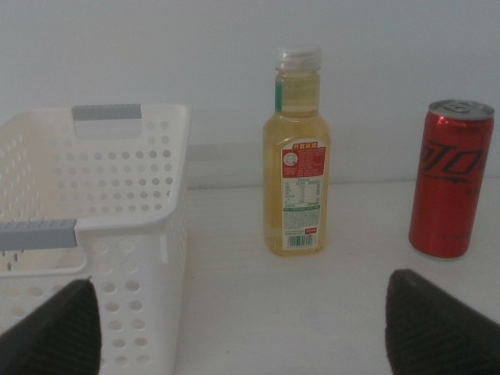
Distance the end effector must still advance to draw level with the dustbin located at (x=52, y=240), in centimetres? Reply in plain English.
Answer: Along where the gripper points, the separation between its tips and the dustbin located at (x=52, y=240) is 12.8 centimetres.
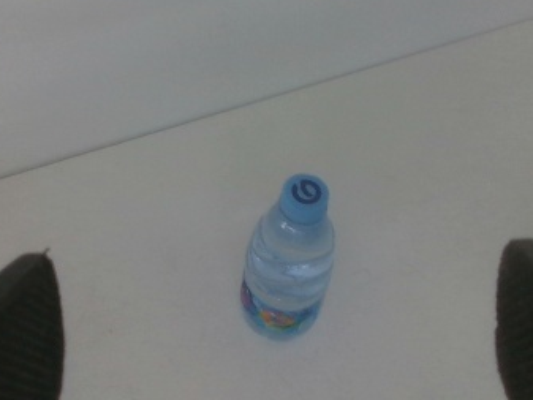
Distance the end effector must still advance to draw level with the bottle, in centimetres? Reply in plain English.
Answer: Along where the gripper points, the separation between its tips and the bottle is 30.7 centimetres.
